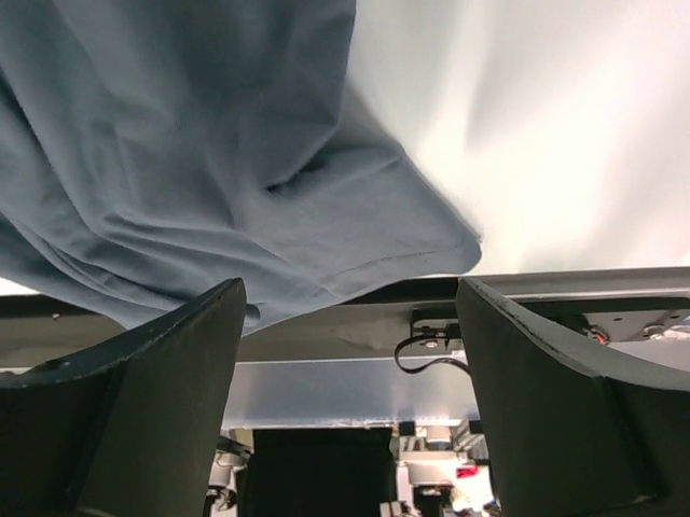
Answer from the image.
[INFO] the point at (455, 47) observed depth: 133 millimeters
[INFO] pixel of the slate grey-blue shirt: (195, 163)
